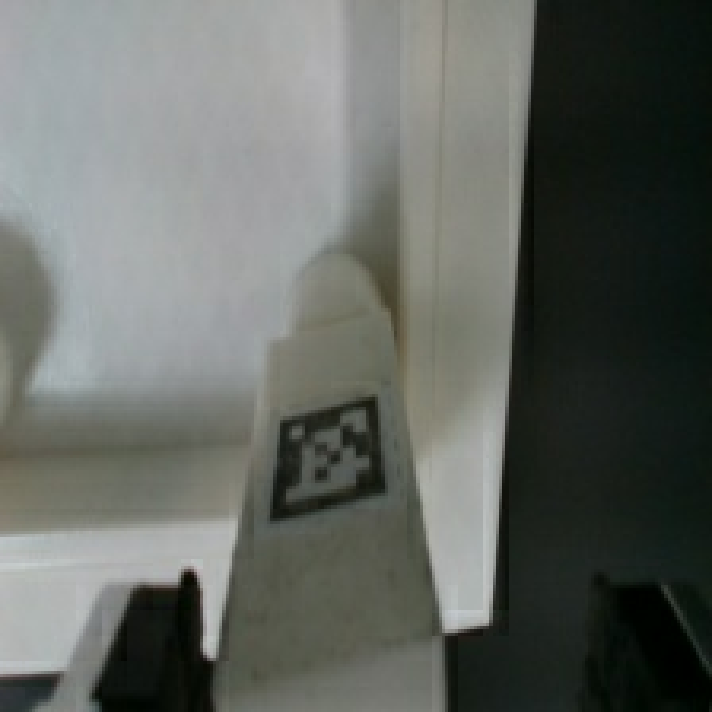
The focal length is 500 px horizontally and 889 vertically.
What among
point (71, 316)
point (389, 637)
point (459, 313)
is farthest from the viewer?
point (71, 316)

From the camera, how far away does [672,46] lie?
14.2 centimetres

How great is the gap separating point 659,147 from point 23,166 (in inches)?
7.12

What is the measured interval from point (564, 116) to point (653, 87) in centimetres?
2.6

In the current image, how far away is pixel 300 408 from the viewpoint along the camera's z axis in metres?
0.10

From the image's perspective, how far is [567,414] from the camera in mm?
168

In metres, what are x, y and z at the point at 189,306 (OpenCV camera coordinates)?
(-0.051, -0.007, 0.150)

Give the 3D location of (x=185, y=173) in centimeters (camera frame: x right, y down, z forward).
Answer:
(-4.9, -2.8, 14.1)

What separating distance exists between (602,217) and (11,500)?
18.1 cm

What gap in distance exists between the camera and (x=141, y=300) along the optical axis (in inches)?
5.86

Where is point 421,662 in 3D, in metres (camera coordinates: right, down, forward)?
(0.008, 0.023, 0.067)

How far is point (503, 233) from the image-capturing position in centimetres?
12.3

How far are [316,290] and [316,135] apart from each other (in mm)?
24

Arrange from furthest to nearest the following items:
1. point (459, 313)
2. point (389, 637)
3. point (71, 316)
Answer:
1. point (71, 316)
2. point (459, 313)
3. point (389, 637)

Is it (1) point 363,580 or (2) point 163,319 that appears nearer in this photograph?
(1) point 363,580

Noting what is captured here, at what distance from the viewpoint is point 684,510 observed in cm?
17.9

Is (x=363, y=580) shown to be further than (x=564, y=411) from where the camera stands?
No

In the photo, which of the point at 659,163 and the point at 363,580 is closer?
the point at 363,580

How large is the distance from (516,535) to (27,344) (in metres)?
0.16

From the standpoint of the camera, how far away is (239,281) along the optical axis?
0.488 ft

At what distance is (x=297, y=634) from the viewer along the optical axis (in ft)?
0.23

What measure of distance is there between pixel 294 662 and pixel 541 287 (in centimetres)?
11.6

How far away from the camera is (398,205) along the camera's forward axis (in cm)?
14.6
